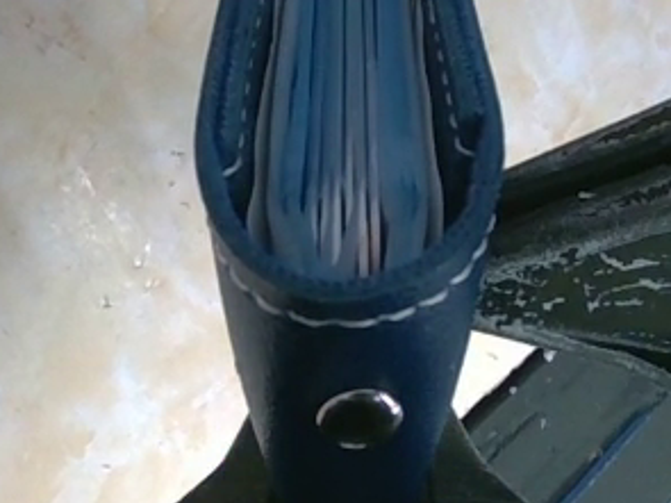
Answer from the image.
Query: Estimate depth: the surface at [76, 271]. [mm] Number only.
Result: 226
Query: Estimate depth: the surface at [296, 419]. [mm] Number only.
Result: 77
Query: Estimate depth: the surface at [1, 12]. [mm] Number only.
Result: 205
Query: Estimate depth: the surface at [656, 337]. [mm] Number only.
Result: 136
Query: Estimate depth: the surface at [522, 94]. [mm] Number only.
Result: 320
Query: Estimate depth: the surface at [508, 46]. [mm] Number only.
Result: 312
Query: Give the depth of the surface at [133, 294] relative to the camera. [mm] Number only.
Result: 237
